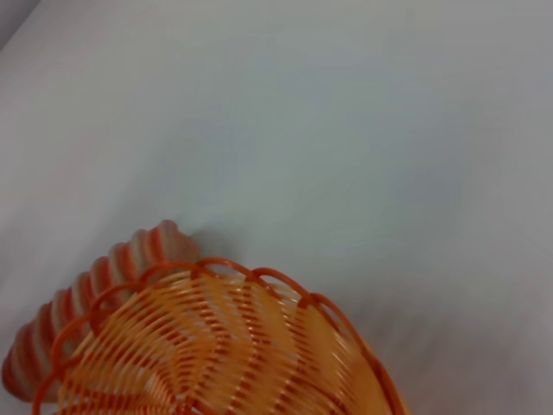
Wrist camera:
The surface at [126, 169] vs the bread at [79, 303]: is the first one nearer the camera? Answer: No.
What is the distance between the bread at [79, 303] and the surface at [25, 22], measured point to point, in centimeters? Number only. Answer: 56.9
Can you see whether the surface at [437, 399] or the surface at [187, 117] is farther from the camera? Answer: surface at [187, 117]
Let me know the depth of the surface at [23, 257]. I need it in centimeters. Number only. Answer: 44.5
In this picture, how far from the camera is the surface at [25, 22], in centimeters? Number only. Answer: 73.7
Estimate the camera's range to the surface at [35, 61]. I need it in centimeters. Number only. Answer: 64.8
